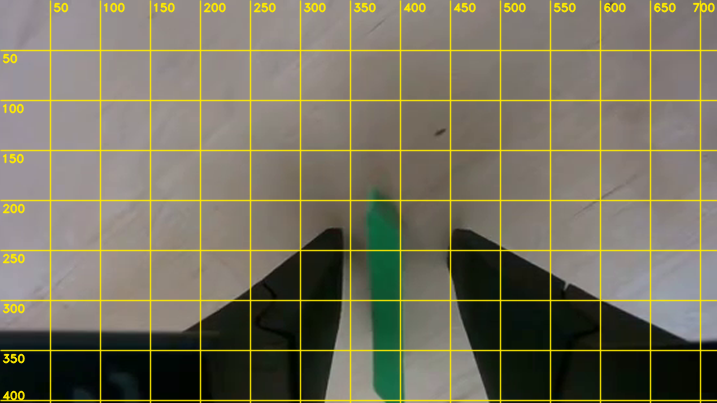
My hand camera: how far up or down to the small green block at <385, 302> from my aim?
0.012 meters down

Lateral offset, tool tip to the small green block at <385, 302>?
0.001 meters to the left

